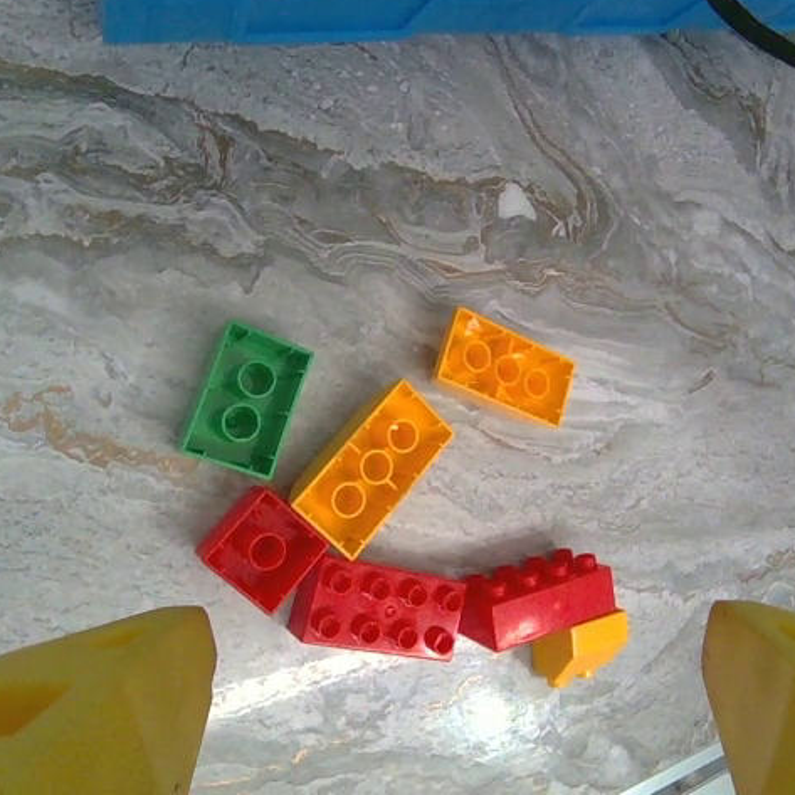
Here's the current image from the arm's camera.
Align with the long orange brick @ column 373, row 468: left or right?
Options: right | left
left

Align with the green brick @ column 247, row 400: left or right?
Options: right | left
left

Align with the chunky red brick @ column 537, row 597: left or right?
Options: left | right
right

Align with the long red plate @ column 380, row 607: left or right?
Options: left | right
left

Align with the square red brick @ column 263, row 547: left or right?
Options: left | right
left

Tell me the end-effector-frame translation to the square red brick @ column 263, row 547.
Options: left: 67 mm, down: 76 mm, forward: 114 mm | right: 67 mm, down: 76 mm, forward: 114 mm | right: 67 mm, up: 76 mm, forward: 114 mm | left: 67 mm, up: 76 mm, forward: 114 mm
left: 67 mm, down: 76 mm, forward: 114 mm

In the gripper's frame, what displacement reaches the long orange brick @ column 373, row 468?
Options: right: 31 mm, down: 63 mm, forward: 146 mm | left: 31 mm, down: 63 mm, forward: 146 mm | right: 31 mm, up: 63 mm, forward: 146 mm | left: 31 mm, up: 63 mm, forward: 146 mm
left: 31 mm, down: 63 mm, forward: 146 mm

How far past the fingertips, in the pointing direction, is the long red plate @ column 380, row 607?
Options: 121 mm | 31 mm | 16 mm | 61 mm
121 mm

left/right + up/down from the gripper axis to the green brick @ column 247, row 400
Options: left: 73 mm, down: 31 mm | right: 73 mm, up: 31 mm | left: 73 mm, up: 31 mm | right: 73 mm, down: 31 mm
left: 73 mm, down: 31 mm

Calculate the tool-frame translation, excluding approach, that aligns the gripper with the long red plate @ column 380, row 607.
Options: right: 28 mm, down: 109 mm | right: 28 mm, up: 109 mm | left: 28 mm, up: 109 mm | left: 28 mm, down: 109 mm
left: 28 mm, down: 109 mm

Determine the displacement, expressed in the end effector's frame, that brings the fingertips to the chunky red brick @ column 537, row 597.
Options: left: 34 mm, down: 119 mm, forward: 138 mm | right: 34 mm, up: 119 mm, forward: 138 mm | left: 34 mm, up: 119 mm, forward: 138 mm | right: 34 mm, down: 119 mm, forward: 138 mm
right: 34 mm, down: 119 mm, forward: 138 mm

